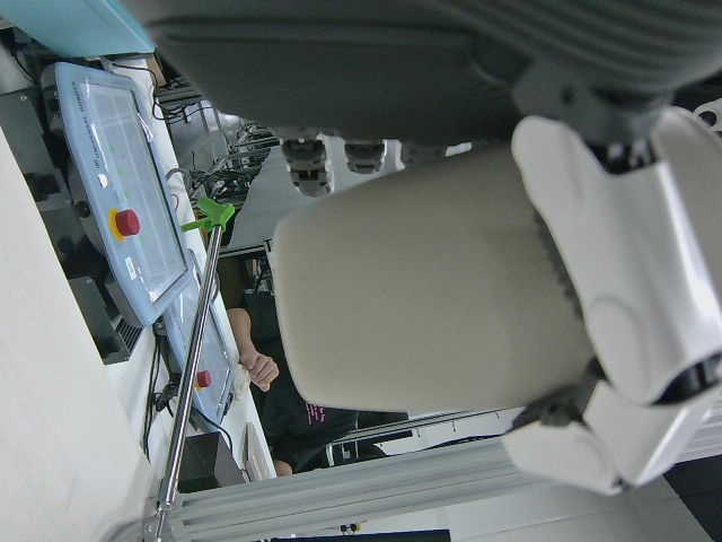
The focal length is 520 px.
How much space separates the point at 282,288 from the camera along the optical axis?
0.123m

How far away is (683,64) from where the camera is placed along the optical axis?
0.063 m

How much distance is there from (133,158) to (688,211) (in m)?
0.686

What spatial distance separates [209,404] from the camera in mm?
951

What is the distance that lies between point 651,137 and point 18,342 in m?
0.465

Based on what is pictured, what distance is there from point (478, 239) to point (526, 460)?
5.0 cm

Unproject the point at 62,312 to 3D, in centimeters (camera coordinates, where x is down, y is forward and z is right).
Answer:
(4.0, 47.4, -27.3)

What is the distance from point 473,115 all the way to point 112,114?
64.5cm

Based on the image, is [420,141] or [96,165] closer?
[420,141]

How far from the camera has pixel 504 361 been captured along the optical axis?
0.347 feet

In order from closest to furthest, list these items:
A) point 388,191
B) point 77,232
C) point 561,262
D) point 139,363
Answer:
1. point 561,262
2. point 388,191
3. point 77,232
4. point 139,363

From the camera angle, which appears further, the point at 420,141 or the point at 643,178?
the point at 420,141

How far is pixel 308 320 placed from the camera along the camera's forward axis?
0.391 ft

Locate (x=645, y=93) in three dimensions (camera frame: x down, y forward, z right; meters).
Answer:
(-0.022, 0.066, 0.036)

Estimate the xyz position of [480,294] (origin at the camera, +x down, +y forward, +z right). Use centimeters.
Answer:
(0.5, 10.4, 2.3)

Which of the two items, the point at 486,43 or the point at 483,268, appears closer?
the point at 486,43

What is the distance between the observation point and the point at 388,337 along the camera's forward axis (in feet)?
0.366

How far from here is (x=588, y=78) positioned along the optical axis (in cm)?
6.6

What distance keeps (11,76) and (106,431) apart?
1.389 ft

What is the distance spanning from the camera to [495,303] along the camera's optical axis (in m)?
0.104

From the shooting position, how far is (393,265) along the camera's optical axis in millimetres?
110

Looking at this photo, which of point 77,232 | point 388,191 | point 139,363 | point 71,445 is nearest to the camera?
point 388,191

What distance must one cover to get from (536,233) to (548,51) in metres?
0.045
